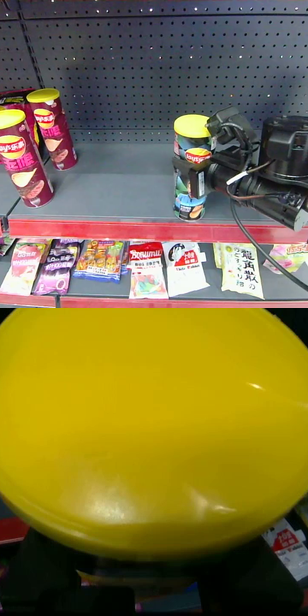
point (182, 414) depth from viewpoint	3 in
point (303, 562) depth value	30 in
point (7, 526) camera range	16 in
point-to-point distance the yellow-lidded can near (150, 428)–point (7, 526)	17 in
